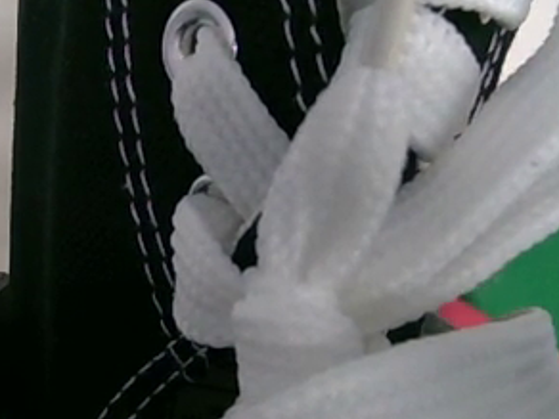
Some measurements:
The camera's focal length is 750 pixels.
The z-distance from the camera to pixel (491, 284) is 9 inches.
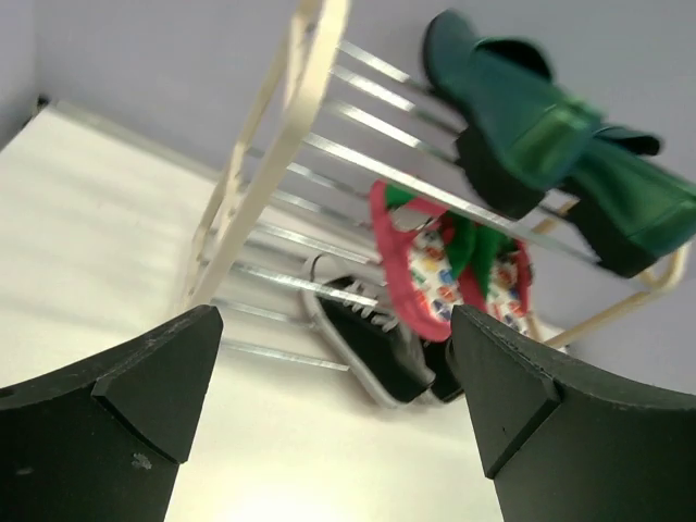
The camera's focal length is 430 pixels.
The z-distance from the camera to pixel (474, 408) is 5 inches.
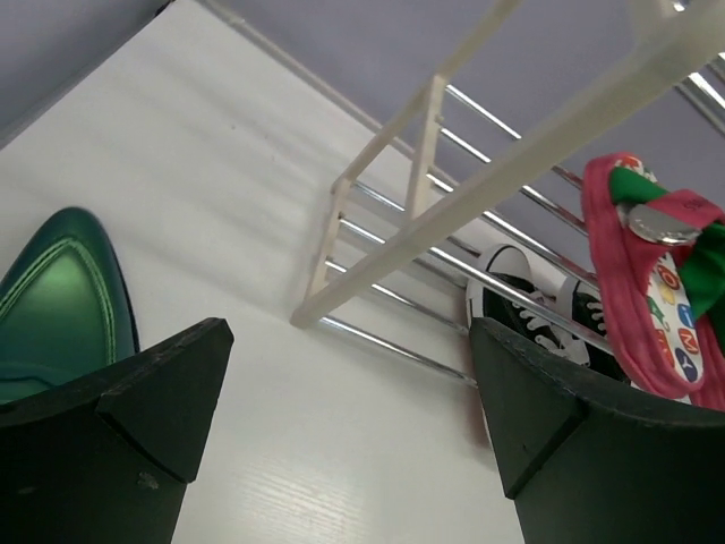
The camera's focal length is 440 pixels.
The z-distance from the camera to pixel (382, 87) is 23 inches.
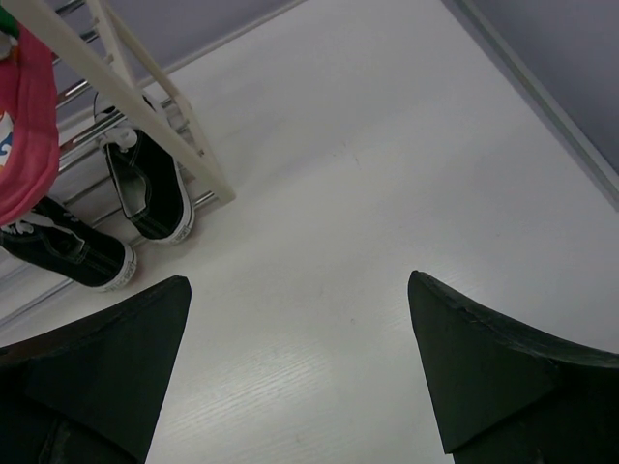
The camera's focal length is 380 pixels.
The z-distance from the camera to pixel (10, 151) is 11 inches.
